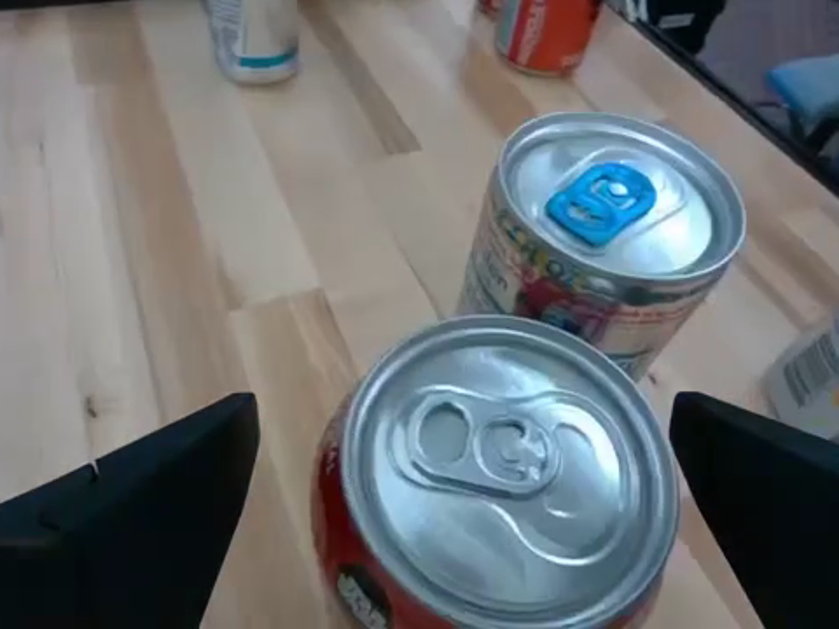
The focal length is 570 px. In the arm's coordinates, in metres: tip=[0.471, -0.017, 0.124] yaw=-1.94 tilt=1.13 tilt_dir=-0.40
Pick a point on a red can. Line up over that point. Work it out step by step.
Red can: pixel (504, 481)
Spot straight below the gripper: (466, 419)
Error right in the image ≈ 0.005 m
Error up in the image ≈ -0.018 m
Image right, in the arm's axes = (cos(yaw), sin(yaw)) = (cos(-1.94), sin(-1.94)) = (-0.361, -0.933)
Image up, in the arm's axes = (-sin(yaw), cos(yaw)) = (0.933, -0.361)
Move = error right × image right + error up × image up = 0.005 × (-0.361, -0.933) + (-0.018) × (0.933, -0.361) = (-0.019, 0.002) m
Target = tip + move = (0.471, -0.017) + (-0.019, 0.002) = (0.452, -0.015) m
Length of the move = √((-0.019)² + 0.002²) = 0.019 m
Lined up already (within 0.02 m)? 0.019 < 0.02, so yes
